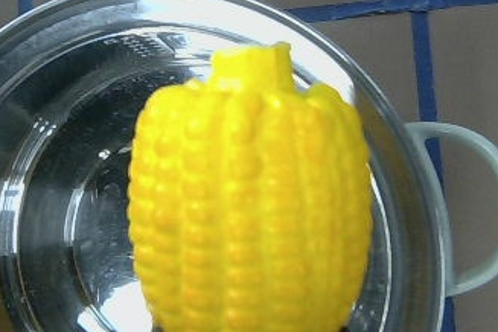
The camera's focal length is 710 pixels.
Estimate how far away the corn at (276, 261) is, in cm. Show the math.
Physical size ≈ 4.5 cm
Endpoints: (134, 261), (366, 261)
Size in the image = 366 − 134 = 232 px
Depth = focal length × physical size ÷ size in the image = 710 × 4.5 ÷ 232 = 13.8 cm
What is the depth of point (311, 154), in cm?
12.9
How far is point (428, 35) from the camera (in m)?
0.414
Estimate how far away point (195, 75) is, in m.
0.357
